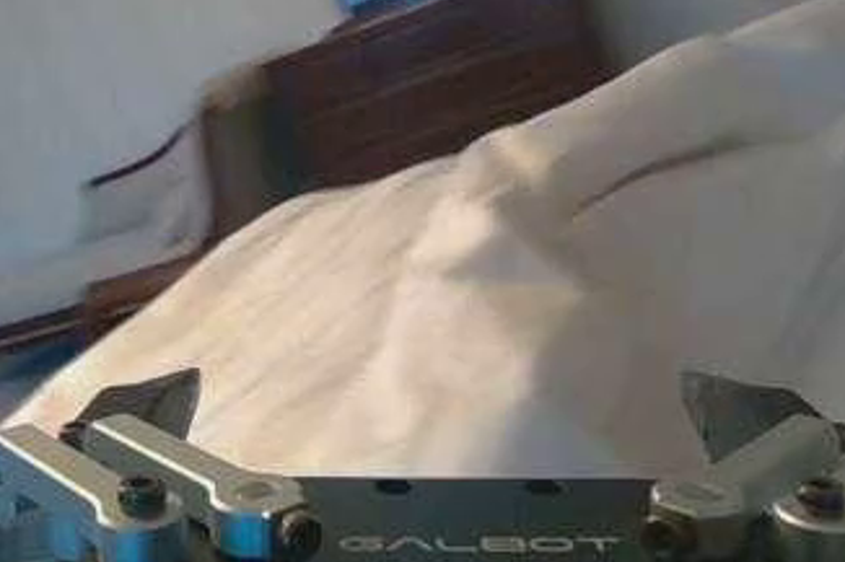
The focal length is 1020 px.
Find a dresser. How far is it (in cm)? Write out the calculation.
Location: (397, 86)
Edge pixels: (291, 128), (592, 16)
Apparent size = √((592 - 291)² + (128 - 16)²) = 321 px
Real size ≈ 111.2 cm
Distance from the camera = focal length × real size / apparent size = 1020 × 111.2 / 321 = 353.3 cm
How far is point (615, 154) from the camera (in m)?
0.583
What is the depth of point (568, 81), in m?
3.296
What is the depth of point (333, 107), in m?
3.544
